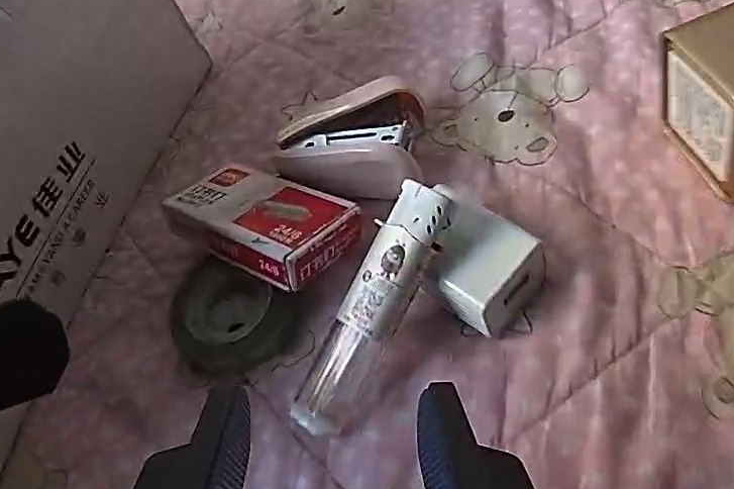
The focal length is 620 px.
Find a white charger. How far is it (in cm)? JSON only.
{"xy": [489, 272], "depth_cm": 17.4}
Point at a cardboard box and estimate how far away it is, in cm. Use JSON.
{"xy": [29, 161], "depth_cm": 22.7}
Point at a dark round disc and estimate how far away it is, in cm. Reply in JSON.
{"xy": [231, 317], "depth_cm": 21.3}
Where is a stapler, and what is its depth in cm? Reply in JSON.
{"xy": [352, 140], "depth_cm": 22.7}
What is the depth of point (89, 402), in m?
0.222
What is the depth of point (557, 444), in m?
0.156
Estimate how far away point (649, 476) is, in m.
0.141
